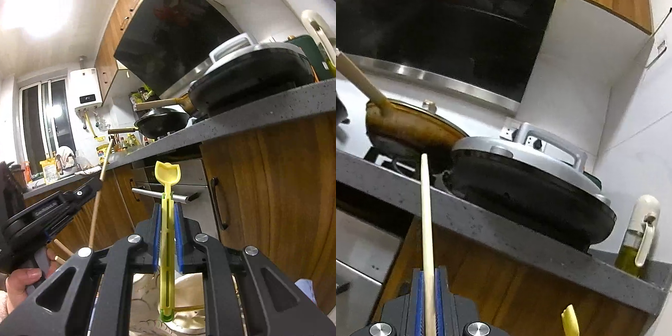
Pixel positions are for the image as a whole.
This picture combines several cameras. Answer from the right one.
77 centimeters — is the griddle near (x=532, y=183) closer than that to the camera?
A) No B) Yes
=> B)
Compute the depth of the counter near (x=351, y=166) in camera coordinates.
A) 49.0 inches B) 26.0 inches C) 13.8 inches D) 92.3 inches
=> C)
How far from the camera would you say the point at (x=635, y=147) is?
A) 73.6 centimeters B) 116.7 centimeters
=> A)
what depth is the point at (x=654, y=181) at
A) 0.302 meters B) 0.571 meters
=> B)
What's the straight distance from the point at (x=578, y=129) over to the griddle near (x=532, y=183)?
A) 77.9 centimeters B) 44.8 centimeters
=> A)
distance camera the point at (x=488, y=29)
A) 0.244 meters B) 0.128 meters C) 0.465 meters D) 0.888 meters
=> D)
